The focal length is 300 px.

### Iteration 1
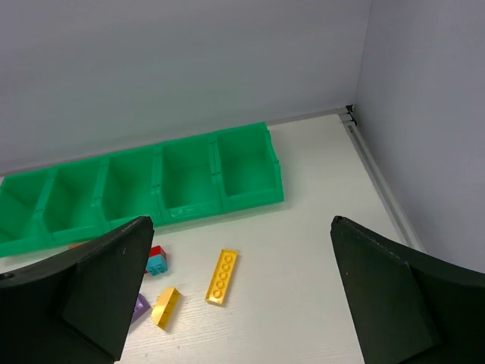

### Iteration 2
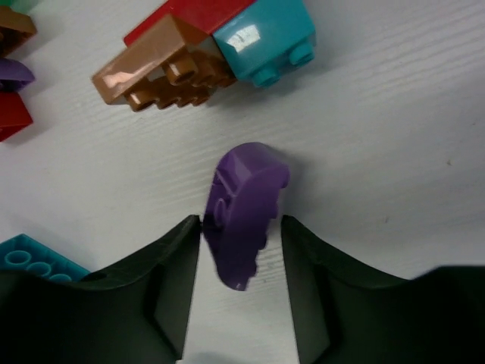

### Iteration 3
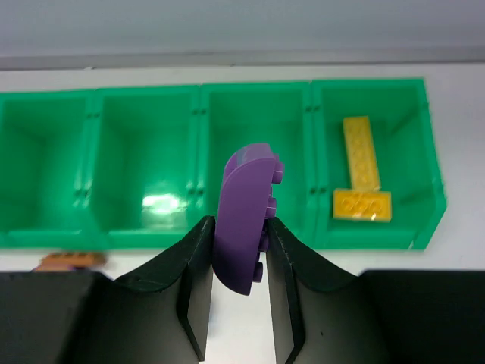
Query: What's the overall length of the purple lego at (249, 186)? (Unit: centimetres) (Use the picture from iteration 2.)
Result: 6 centimeters or so.
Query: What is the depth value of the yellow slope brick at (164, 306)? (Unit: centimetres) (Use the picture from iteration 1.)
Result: I'd say 48 centimeters.
